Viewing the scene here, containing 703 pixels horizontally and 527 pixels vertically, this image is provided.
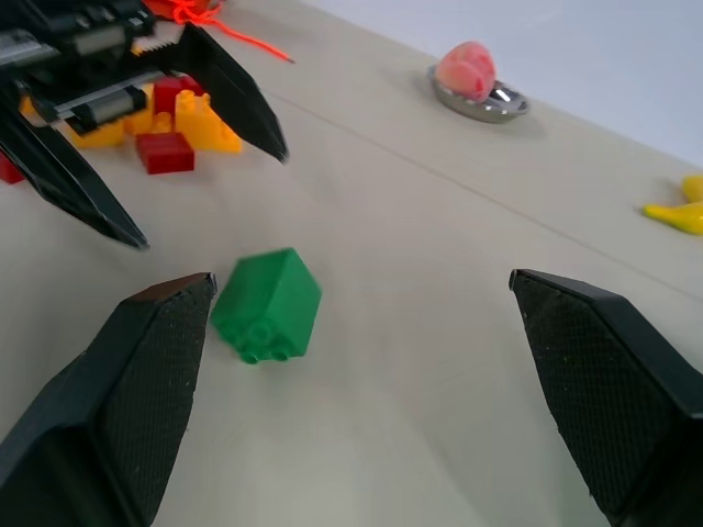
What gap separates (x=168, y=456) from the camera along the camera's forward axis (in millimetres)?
73

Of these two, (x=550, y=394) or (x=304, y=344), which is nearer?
(x=550, y=394)

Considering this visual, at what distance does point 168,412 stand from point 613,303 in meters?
0.078

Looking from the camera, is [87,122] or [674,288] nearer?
[87,122]

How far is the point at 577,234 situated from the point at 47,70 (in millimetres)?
367

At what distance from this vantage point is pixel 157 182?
0.283m

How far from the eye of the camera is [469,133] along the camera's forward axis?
48.1 cm

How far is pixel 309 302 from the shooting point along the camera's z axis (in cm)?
20.6

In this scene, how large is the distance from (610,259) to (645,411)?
0.326m

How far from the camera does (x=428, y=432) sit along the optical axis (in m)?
0.194

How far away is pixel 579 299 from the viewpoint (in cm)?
7.6

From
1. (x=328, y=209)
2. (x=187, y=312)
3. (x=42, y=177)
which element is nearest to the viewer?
(x=187, y=312)

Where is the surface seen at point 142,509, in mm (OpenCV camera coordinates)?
(-30, 37, 64)

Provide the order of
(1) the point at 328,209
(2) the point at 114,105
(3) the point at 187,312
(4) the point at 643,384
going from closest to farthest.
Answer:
(4) the point at 643,384 < (3) the point at 187,312 < (2) the point at 114,105 < (1) the point at 328,209

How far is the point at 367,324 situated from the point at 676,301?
0.800 feet

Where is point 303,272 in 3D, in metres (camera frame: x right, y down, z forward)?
(-0.020, 0.005, 0.210)

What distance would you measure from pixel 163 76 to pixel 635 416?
22.1 cm

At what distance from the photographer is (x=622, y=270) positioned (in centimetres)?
33.1

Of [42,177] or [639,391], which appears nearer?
[639,391]

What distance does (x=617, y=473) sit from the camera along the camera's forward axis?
66 millimetres

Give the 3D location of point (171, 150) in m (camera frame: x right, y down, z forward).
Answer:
(-0.113, -0.072, 0.283)

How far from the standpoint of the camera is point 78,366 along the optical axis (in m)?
0.061

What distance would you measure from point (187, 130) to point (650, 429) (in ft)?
1.037
